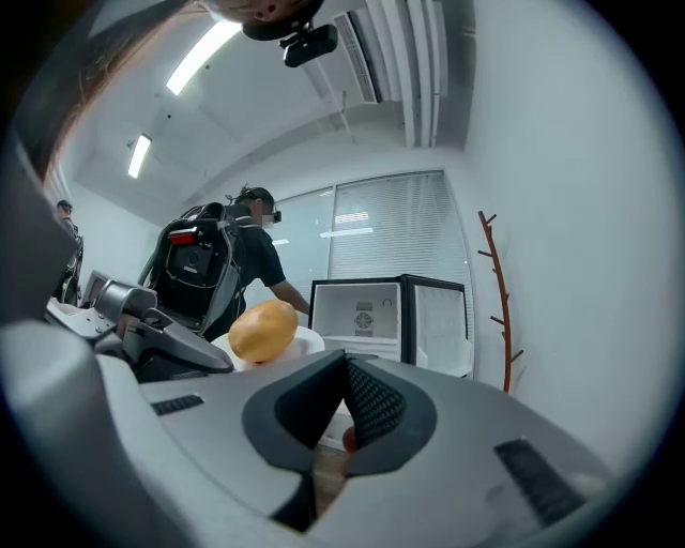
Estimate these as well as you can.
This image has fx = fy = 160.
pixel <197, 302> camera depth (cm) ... 42.9
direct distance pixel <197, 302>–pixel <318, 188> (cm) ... 152.8
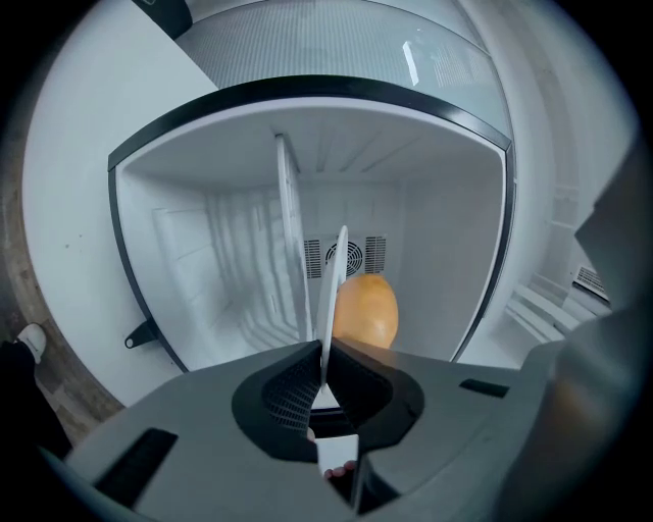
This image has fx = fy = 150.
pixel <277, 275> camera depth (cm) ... 32.5
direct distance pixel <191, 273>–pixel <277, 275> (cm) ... 16.9
